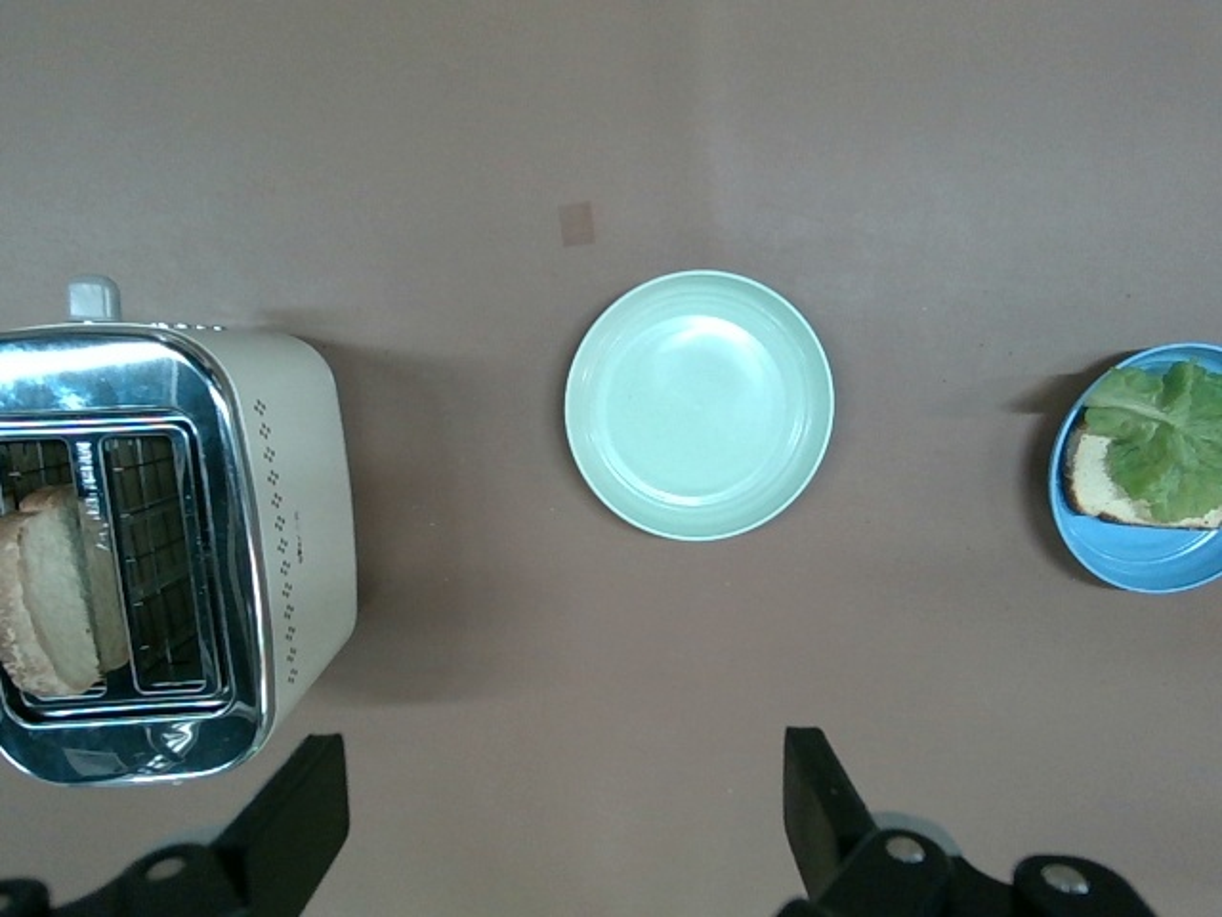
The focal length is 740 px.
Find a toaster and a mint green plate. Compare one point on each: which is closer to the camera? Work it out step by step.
Toaster: at (287, 497), depth ≈ 42.8 cm
Mint green plate: at (701, 404), depth ≈ 56.2 cm
Depths: 42.8 < 56.2
Answer: toaster
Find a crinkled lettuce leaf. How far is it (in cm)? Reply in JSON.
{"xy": [1171, 440], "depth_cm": 56.9}
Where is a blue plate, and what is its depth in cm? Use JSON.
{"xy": [1146, 554], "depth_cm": 60.0}
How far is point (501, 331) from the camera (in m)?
0.55
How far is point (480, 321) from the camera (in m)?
0.55
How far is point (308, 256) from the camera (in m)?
0.54
